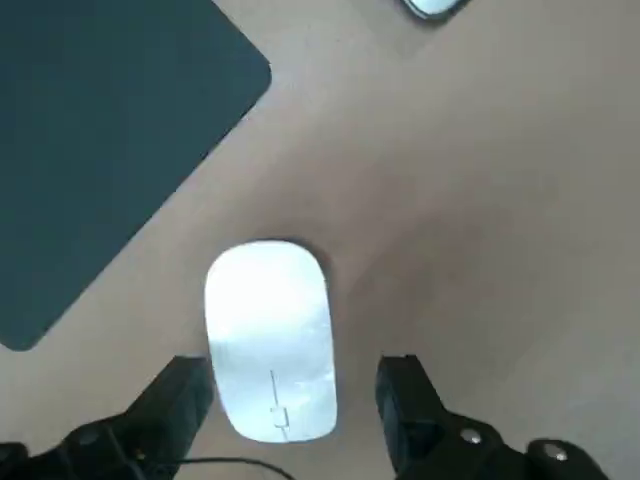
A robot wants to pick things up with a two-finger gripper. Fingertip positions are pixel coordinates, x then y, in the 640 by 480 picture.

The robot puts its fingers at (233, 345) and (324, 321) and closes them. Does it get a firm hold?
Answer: No

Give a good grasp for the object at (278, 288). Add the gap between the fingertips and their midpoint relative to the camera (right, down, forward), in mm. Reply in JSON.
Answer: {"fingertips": [[201, 341], [355, 334]], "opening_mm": 80, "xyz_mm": [-24, 48, 197]}

